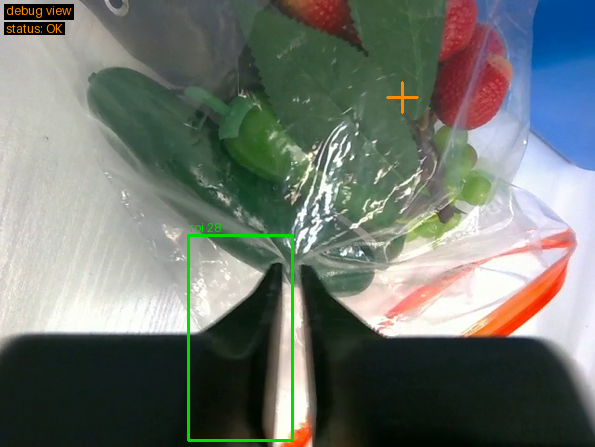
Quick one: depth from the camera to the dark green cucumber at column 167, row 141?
14 centimeters or so.
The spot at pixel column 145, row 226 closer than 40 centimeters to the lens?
yes
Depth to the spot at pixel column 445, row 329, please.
I'd say 28 centimeters.
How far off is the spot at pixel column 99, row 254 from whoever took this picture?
Somewhere near 17 centimeters.
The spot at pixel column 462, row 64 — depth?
Roughly 16 centimeters from the viewpoint.
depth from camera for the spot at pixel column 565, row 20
19 centimeters from the camera.
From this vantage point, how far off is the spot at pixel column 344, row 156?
About 14 centimeters from the camera.
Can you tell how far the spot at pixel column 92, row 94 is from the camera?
14 centimeters.
